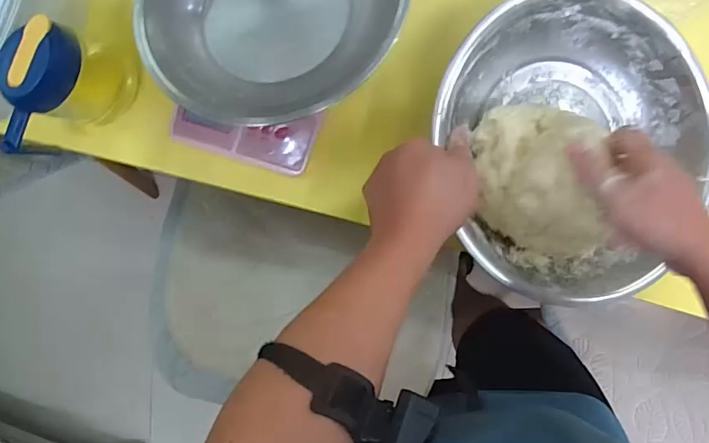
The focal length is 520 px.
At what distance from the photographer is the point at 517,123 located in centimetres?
48.0

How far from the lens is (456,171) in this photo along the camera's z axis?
405 millimetres

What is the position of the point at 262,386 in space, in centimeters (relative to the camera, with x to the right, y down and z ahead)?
(-5.9, 9.6, 29.7)

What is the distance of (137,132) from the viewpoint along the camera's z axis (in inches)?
19.87

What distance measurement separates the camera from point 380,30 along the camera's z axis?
1.377 feet

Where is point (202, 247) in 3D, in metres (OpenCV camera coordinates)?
(-0.193, 0.027, 0.628)

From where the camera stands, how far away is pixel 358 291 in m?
0.35

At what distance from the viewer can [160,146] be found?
0.51m

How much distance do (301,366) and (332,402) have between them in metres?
0.03

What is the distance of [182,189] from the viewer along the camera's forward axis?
70.6cm

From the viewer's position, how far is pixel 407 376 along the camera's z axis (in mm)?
526

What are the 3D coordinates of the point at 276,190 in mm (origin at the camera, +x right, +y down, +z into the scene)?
(-81, -32, 525)

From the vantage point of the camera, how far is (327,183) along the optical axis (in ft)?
1.73
